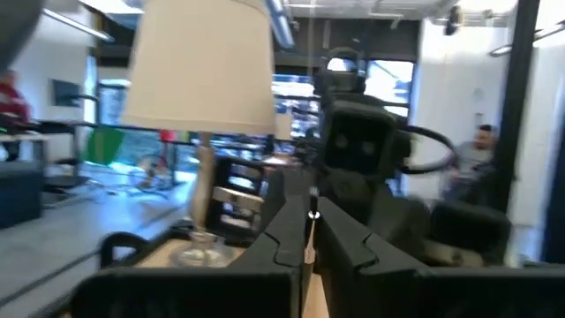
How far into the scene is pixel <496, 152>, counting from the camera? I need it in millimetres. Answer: 595 millimetres
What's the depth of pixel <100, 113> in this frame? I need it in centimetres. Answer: 454.7 centimetres
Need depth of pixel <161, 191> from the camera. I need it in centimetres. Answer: 412.4 centimetres
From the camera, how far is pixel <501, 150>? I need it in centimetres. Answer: 59.0 centimetres
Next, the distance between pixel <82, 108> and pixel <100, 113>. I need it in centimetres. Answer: 54.2 centimetres
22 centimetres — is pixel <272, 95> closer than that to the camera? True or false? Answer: False
